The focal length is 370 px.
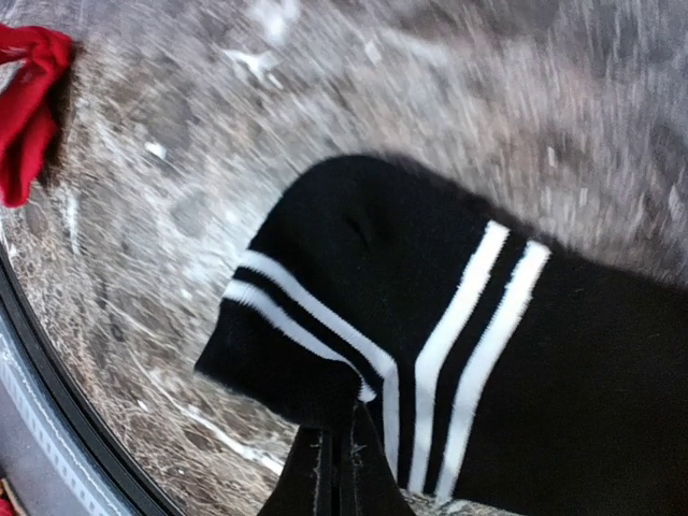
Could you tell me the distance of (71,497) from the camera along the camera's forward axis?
19.4 centimetres

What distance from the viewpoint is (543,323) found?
72 mm

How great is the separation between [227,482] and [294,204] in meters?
0.111

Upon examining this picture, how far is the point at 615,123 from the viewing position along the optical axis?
2.54 inches

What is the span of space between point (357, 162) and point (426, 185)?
0.017 m

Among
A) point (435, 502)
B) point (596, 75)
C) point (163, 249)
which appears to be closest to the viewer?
point (596, 75)

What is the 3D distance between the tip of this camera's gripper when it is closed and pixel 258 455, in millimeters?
38

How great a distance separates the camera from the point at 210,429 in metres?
0.121

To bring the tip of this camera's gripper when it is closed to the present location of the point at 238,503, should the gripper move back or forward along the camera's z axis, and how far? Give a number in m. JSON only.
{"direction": "forward", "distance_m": 0.029}

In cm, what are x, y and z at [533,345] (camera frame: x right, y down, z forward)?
(4.5, 2.0, 7.3)

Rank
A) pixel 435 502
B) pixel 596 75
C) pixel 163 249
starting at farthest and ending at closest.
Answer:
pixel 163 249 > pixel 435 502 > pixel 596 75

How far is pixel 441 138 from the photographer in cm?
8.1

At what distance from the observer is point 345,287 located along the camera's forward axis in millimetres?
89

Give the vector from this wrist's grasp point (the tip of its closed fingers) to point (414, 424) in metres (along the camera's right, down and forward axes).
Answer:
(0.021, -0.008, -0.004)

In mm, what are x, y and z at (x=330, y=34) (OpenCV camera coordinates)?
(-1, -60, 87)

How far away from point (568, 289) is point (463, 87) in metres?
0.052

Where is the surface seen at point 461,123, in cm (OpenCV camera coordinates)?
(3.0, -3.1, 7.9)

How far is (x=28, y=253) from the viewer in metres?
0.163

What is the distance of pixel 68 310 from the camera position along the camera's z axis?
0.491 feet

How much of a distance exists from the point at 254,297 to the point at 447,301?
0.150 feet

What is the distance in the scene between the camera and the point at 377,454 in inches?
2.72

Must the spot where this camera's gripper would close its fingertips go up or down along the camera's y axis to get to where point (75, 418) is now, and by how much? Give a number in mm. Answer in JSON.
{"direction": "down", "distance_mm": 43}

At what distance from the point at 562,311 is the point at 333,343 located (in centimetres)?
5.6

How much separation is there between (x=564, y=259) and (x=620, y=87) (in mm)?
45

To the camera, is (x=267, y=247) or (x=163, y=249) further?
(x=163, y=249)

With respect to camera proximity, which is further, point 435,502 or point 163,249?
point 163,249

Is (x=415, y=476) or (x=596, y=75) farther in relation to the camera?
(x=415, y=476)
